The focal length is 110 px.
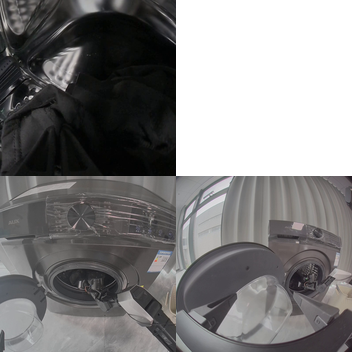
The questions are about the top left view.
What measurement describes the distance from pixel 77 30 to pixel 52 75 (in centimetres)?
15.7

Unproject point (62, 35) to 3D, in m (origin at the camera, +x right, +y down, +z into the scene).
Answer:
(-0.042, -0.090, 0.180)

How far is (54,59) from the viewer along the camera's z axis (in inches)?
9.55

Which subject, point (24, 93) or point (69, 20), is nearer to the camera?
point (69, 20)

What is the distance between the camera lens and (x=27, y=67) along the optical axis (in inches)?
10.49

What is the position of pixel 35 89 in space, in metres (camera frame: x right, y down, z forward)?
(-0.134, 0.006, 0.273)

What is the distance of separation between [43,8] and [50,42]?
66 millimetres

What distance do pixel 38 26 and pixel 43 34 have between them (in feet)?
0.06

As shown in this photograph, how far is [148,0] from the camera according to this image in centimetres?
12.7

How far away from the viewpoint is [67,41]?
7.56 inches

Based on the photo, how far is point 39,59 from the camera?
9.66 inches

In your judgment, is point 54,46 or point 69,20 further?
point 54,46

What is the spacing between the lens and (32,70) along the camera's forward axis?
0.898ft

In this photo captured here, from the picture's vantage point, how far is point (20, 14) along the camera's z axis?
8.98 inches

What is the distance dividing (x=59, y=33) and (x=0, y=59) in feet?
0.55

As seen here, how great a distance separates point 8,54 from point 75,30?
20.0 cm

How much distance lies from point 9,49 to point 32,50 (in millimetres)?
79

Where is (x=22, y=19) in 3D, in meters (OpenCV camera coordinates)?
(-0.161, -0.172, 0.222)

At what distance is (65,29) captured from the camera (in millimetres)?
167

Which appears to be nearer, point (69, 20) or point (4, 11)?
point (69, 20)

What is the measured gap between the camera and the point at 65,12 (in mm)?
146
